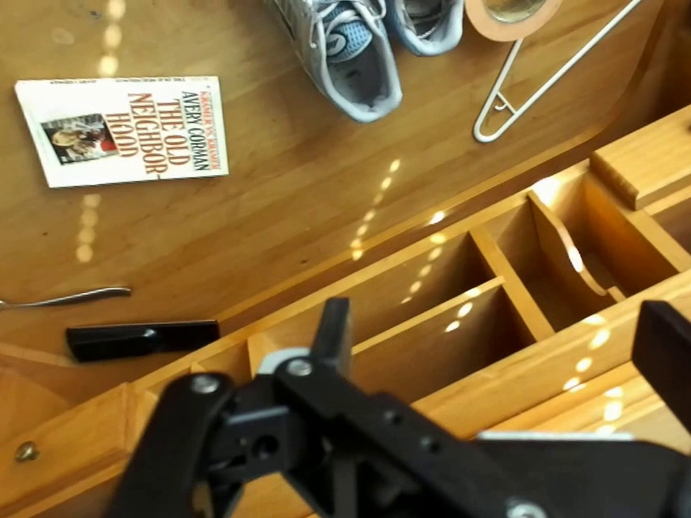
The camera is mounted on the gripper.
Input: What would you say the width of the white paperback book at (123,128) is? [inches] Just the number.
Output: 4.3
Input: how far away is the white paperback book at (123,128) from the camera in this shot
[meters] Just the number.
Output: 0.534
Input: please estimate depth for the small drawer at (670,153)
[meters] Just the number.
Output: 0.529
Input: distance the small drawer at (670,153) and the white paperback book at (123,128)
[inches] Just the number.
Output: 21.7
